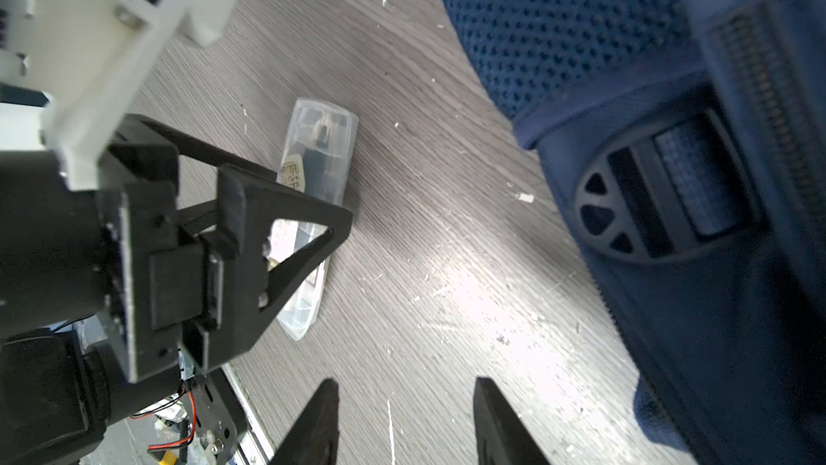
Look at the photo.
### Which sideways direction is away from the plastic buckle at [666, 209] for the gripper, left or right? Format: JSON
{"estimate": "left"}

### Does going left move the gripper away from the zip at [774, 113]? Format: JSON
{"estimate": true}

### Does the zip at [774, 113] need to move down or up in the image so that it reaches the plastic buckle at [666, 209]? Format: JSON
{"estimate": "down"}

